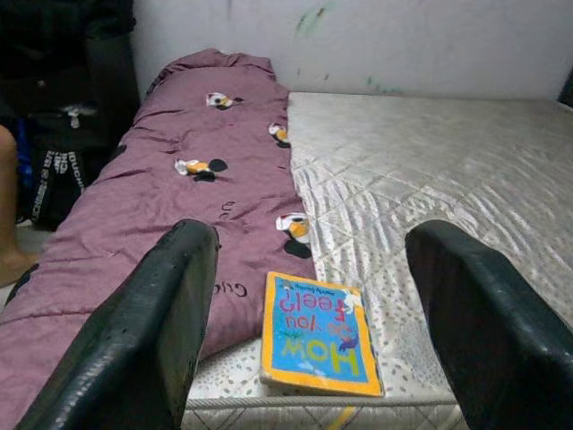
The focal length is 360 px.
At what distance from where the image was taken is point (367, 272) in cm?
63.7

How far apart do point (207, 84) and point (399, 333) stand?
1046mm

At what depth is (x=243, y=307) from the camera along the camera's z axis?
0.493 metres

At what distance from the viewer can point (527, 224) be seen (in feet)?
2.577

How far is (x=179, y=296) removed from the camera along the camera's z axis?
0.069m

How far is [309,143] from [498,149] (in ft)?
1.907

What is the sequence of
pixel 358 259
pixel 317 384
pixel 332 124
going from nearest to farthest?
pixel 317 384, pixel 358 259, pixel 332 124

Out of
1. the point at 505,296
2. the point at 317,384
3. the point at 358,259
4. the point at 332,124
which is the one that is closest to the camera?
the point at 505,296

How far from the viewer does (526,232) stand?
760 mm

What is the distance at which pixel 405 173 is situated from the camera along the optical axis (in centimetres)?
95.0

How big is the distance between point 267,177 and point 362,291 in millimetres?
363

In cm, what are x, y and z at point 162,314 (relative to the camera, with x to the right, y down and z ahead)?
(-2.1, 1.7, 6.2)

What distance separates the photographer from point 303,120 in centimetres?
122.2

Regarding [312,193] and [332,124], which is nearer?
[312,193]

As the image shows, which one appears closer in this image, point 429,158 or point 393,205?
point 393,205

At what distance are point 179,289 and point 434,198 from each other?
867mm

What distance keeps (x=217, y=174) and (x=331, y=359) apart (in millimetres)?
520

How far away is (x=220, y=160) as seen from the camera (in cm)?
90.8

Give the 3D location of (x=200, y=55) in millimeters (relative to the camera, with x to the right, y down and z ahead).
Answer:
(-322, -575, 1348)

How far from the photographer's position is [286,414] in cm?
43.0

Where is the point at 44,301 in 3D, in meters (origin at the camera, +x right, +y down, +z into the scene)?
(-0.346, 0.127, 0.522)

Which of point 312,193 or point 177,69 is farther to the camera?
point 177,69

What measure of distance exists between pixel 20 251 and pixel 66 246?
545 mm
